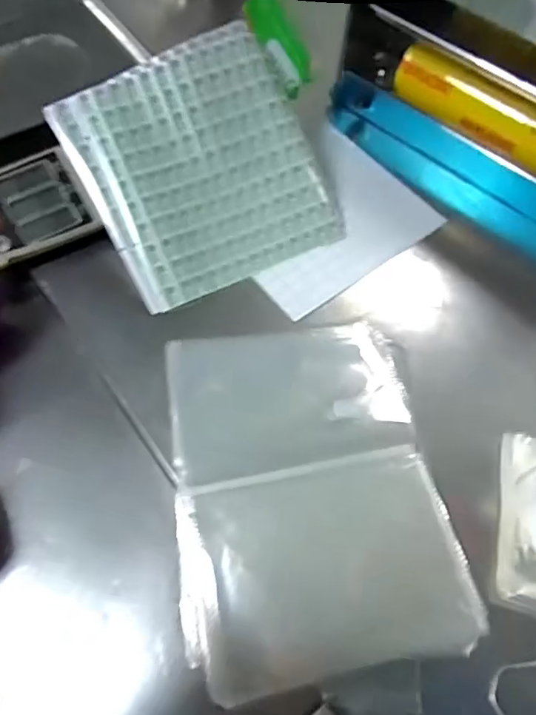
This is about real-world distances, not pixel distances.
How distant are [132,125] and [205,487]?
18.20 inches

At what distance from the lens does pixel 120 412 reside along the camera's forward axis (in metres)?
0.637

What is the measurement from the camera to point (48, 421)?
630 millimetres

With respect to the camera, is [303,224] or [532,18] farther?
[532,18]

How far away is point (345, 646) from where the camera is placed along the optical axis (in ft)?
1.670

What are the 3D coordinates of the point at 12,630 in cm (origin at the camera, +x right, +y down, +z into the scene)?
(-24.7, 26.4, 52.9)

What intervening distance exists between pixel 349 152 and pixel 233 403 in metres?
0.404

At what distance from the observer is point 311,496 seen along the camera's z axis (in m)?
0.552

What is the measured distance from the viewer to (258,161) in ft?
2.409

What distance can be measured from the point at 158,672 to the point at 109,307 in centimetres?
41.8

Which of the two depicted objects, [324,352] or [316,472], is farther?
[324,352]

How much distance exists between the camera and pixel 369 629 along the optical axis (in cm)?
51.3

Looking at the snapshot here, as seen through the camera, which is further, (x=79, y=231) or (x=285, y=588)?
(x=79, y=231)

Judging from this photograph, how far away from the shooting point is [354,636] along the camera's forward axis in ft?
1.676

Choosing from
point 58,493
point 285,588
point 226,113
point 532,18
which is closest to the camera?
point 285,588

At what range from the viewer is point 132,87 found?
695 mm

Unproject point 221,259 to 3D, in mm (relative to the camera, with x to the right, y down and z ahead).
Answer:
(-61, -130, 723)

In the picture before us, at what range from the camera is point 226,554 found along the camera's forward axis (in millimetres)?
545

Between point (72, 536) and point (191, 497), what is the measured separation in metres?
0.134

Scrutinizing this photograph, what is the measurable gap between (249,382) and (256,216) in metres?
0.245

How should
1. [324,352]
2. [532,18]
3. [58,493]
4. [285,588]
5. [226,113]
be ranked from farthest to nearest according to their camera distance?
[532,18] → [226,113] → [324,352] → [58,493] → [285,588]

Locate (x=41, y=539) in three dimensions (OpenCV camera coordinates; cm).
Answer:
(-23.7, 19.1, 57.1)

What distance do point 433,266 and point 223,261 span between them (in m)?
0.316
